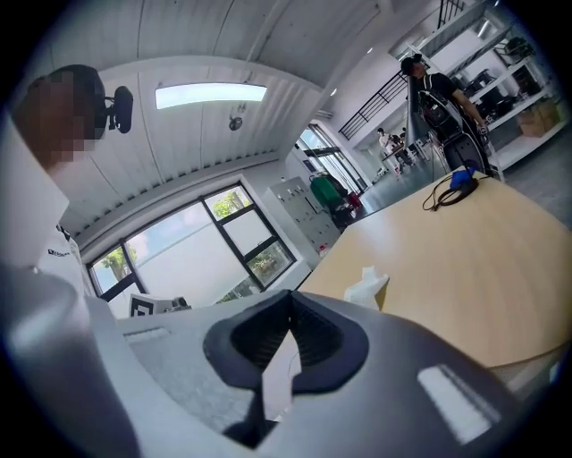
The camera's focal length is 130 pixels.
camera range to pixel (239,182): 9.3 feet
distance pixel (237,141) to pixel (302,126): 4.5 feet
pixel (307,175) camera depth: 11.8 feet
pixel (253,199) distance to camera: 9.2 feet
